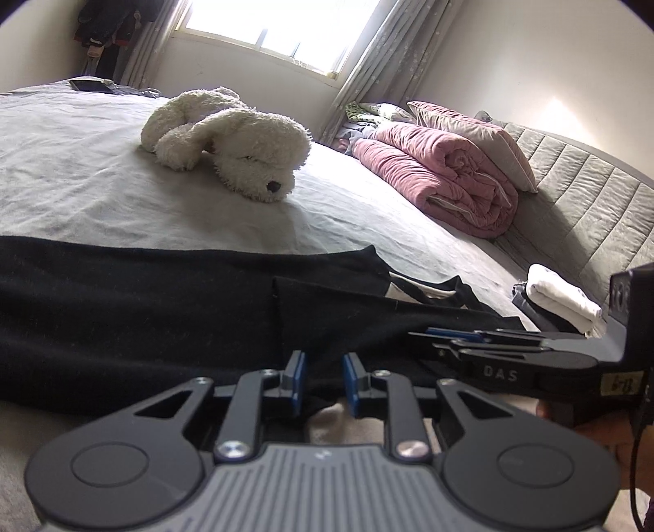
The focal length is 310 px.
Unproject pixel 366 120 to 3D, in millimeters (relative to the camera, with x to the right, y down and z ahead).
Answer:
(298, -1114, 1810)

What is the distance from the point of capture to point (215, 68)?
1.762 m

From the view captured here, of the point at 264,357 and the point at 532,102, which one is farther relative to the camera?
the point at 532,102

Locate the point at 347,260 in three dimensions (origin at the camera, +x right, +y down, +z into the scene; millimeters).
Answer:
(25, -28, 303)

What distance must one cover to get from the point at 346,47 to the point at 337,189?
7.161 feet

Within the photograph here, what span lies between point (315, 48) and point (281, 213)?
2.471 m

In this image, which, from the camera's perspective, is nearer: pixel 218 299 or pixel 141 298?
pixel 141 298

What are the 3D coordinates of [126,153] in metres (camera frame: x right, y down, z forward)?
(-0.259, -0.178, 0.316)

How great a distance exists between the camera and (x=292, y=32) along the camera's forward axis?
1830 millimetres

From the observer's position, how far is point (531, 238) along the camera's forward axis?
99.2 cm

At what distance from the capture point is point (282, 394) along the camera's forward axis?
0.308 feet

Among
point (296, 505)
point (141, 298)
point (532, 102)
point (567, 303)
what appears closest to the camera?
point (296, 505)

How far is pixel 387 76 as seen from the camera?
1.979 m

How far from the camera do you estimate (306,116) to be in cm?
214.0

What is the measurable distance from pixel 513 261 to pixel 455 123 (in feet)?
1.940

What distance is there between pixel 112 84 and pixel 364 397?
1554mm

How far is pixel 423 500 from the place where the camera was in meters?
0.044

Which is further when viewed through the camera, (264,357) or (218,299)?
(218,299)

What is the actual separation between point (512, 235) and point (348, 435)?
49.51 inches

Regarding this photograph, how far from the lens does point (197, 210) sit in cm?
27.0

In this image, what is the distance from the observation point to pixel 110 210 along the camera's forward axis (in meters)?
0.204

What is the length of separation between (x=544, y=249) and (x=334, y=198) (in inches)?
35.71

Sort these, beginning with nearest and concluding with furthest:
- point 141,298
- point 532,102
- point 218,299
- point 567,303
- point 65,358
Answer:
point 65,358 → point 141,298 → point 218,299 → point 567,303 → point 532,102
